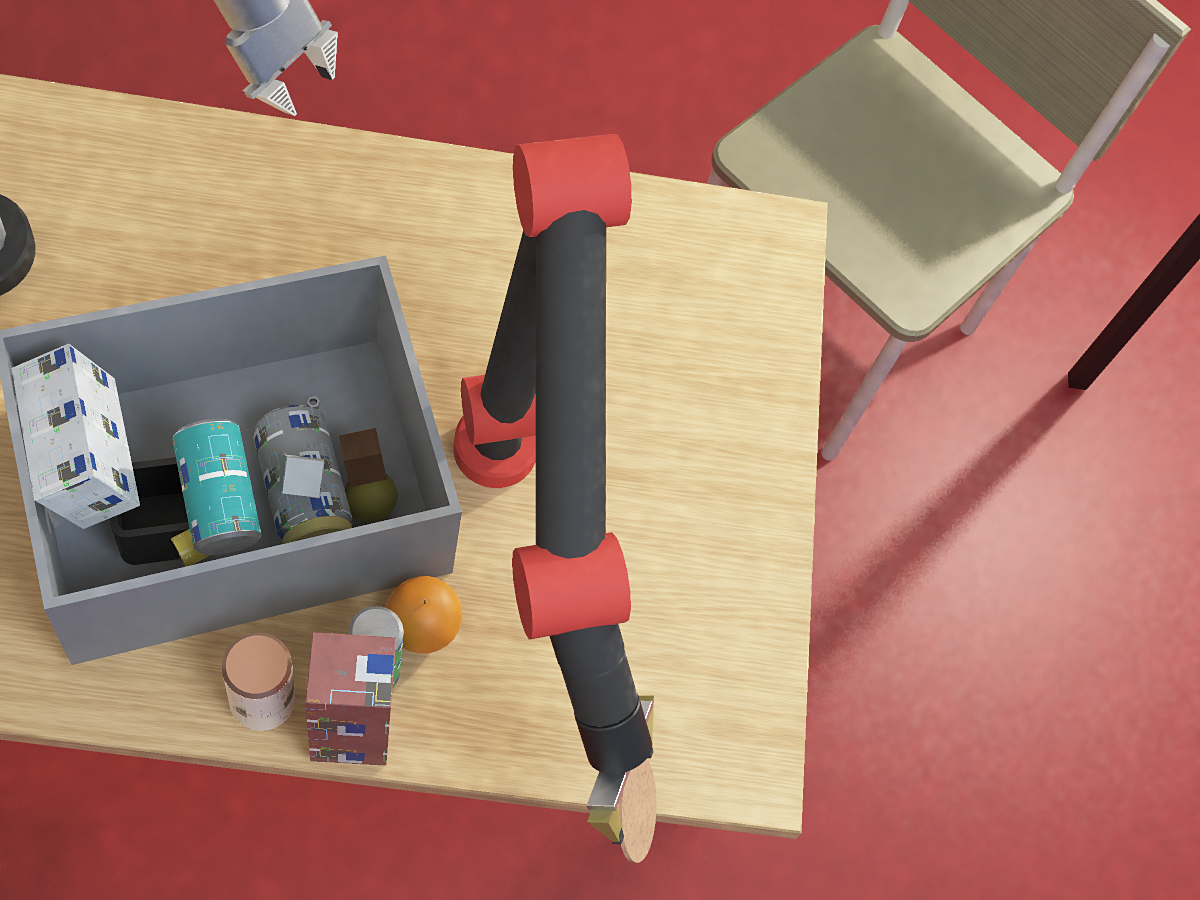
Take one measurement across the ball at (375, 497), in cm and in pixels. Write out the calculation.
Actual size ≈ 5.1 cm
Endpoints: (348, 503), (396, 494)
Size in the image = √((396 - 348)² + (503 - 494)²) = 49 px
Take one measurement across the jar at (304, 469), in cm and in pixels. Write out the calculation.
Actual size ≈ 7.7 cm
Endpoints: (264, 480), (336, 462)
Size in the image = √((336 - 264)² + (480 - 462)²) = 74 px
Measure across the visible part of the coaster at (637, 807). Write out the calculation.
Actual size ≈ 7.9 cm
Endpoints: (637, 767), (637, 862)
Size in the image = 862 - 767 = 95 px
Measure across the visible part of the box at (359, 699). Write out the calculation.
Actual size ≈ 7.6 cm
Endpoints: (306, 695), (390, 702)
Size in the image = √((390 - 306)² + (702 - 695)²) = 84 px
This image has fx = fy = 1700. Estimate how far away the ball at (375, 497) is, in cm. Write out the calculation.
Distance from the camera = focal length × actual size / size in the image = 1700 × 5.1 / 49 = 176.9 cm
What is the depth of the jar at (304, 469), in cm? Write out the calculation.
Distance from the camera = focal length × actual size / size in the image = 1700 × 7.7 / 74 = 176.9 cm
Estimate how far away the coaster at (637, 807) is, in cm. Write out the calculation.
Distance from the camera = focal length × actual size / size in the image = 1700 × 7.9 / 95 = 141.4 cm
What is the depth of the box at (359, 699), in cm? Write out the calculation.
Distance from the camera = focal length × actual size / size in the image = 1700 × 7.6 / 84 = 153.8 cm
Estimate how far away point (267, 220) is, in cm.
196.9
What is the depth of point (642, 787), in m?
1.443
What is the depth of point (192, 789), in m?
2.535
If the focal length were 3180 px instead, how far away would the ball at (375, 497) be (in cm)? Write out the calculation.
Distance from the camera = focal length × actual size / size in the image = 3180 × 5.1 / 49 = 331.0 cm
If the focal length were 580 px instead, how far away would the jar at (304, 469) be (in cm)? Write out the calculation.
Distance from the camera = focal length × actual size / size in the image = 580 × 7.7 / 74 = 60.4 cm
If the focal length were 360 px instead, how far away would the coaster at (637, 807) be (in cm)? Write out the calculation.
Distance from the camera = focal length × actual size / size in the image = 360 × 7.9 / 95 = 29.9 cm
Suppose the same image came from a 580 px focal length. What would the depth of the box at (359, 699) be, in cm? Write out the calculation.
Distance from the camera = focal length × actual size / size in the image = 580 × 7.6 / 84 = 52.5 cm
